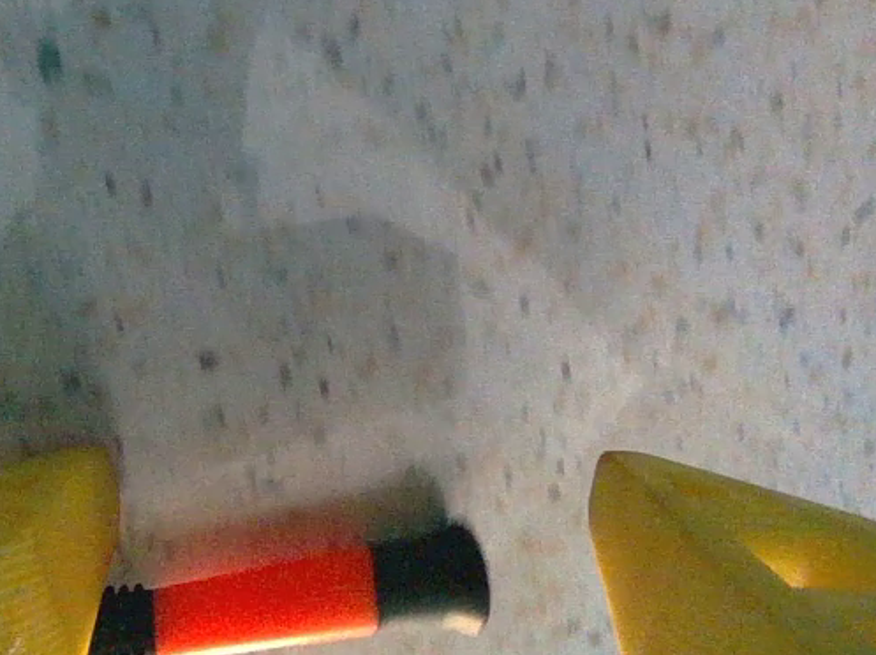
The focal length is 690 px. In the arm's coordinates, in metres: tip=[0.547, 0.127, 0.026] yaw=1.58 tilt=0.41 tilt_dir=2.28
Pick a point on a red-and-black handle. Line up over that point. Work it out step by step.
Red-and-black handle: at (291, 599)
Where the gripper would land: (327, 444)
Error right in the image ≈ -0.008 m
Error up in the image ≈ -0.017 m
Image right, in the arm's axes = (cos(yaw), sin(yaw)) = (cos(1.58), sin(1.58)) = (-0.009, 1.000)
Image up, in the arm's axes = (-sin(yaw), cos(yaw)) = (-1.000, -0.009)
Move = error right × image right + error up × image up = -0.008 × (-0.009, 1.000) + (-0.017) × (-1.000, -0.009) = (0.017, -0.008) m
Goal = tip + move = (0.547, 0.127) + (0.017, -0.008) = (0.564, 0.119) m
Distance to move = √(0.017² + (-0.008)²) = 0.019 m
Lined up to begin with (within 0.02 m)? 0.019 < 0.02, so yes
